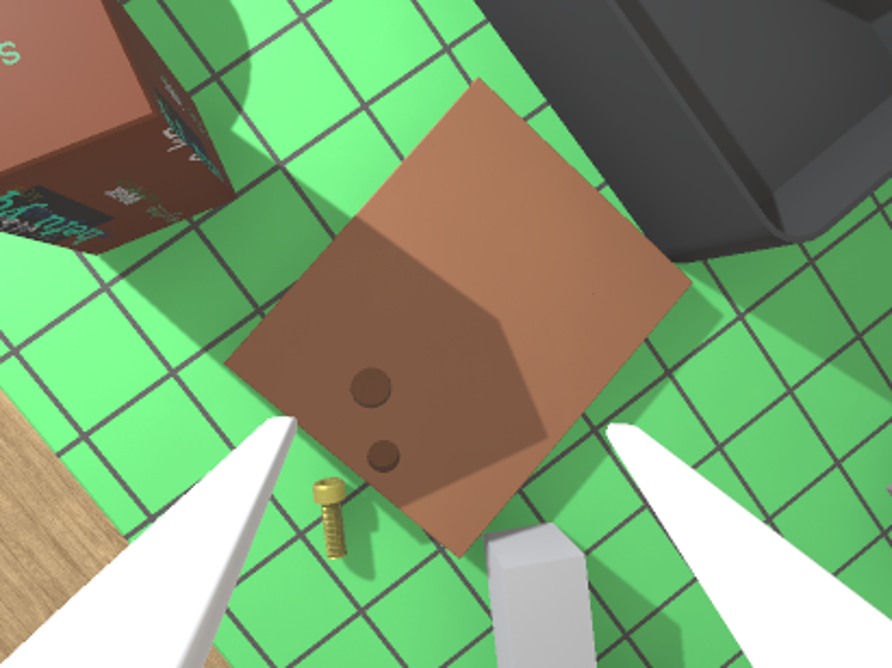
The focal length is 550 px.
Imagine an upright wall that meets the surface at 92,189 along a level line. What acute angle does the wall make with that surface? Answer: 0°.
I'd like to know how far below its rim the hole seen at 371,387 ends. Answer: 0.3 inches.
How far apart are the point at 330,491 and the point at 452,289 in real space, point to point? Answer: 3.5 inches.
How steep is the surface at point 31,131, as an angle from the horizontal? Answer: 0°.
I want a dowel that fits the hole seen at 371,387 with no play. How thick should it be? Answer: 0.6 inches.
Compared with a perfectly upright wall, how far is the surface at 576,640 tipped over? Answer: 90°.
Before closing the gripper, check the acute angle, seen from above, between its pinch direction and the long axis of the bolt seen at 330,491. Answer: 82°.
